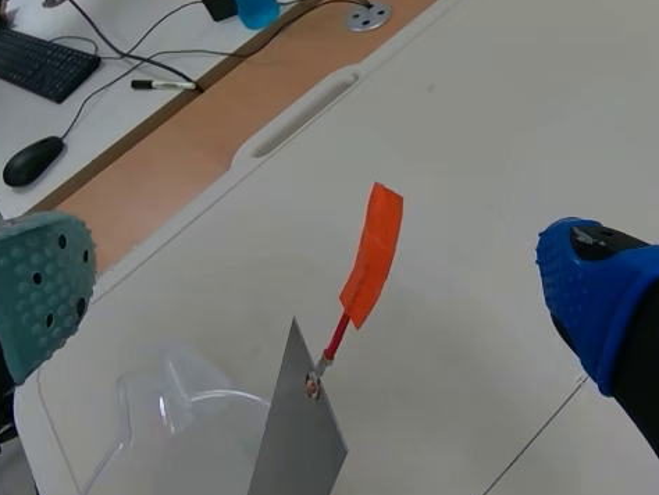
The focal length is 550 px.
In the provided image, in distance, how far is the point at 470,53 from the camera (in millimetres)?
392

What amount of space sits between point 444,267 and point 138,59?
82.5 cm

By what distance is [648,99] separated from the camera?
32.1 centimetres

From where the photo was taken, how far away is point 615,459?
0.229 meters

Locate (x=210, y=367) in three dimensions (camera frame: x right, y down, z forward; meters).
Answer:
(-0.067, 0.068, 0.319)

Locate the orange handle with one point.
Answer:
[371,253]

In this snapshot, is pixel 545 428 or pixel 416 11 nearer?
pixel 545 428

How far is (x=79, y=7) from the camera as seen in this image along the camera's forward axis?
1.178m

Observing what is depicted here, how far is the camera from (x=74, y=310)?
0.358 ft

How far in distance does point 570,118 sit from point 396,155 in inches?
4.47

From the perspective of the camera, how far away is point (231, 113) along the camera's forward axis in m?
0.808

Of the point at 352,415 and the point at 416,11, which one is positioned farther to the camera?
the point at 416,11

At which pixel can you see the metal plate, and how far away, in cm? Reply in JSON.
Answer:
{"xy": [291, 477], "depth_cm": 17.0}

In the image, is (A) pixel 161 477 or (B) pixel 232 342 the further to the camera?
(B) pixel 232 342

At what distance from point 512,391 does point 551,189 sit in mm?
123

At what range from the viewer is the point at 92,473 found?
304mm

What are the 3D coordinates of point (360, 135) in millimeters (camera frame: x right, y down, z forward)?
(22, -79, 382)

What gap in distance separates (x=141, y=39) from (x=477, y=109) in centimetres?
83.8

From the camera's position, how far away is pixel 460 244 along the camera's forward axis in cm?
31.2
